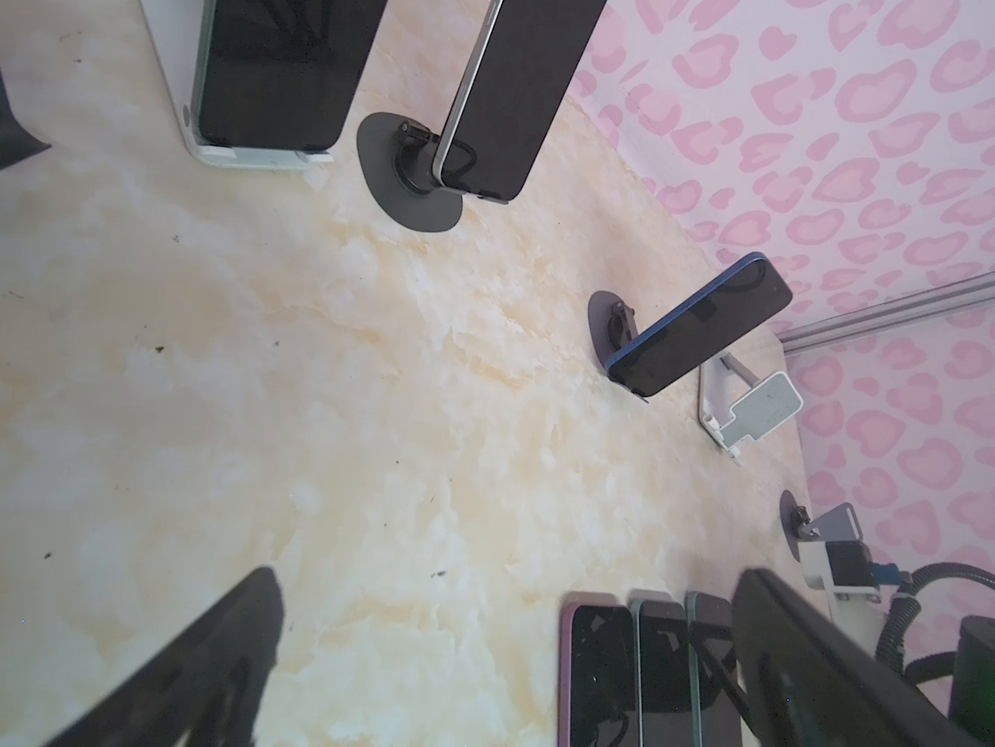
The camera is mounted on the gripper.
Query: What is the two-direction offset between the gripper axis and the white phone stand seen at (x=165, y=32)? Give it in m. Digits only. Count right and up as positive.
Result: -0.162, +0.105
Query: What is the two-direction offset between the gripper axis and the round dark stand seen at (x=391, y=177)? Give it in m. Digits only. Use signs: + is right and up.
Result: -0.072, +0.032
Query: How much does the wrist need to advance for the fingertips to be even with the white phone stand seen at (x=165, y=32)? Give it in m. Digits only.
Result: 0.204
Query: How far forward of the tool tip is the round dark stand seen at (x=391, y=177), along the tool axis? Give it in m. Digits only.
Result: 0.257
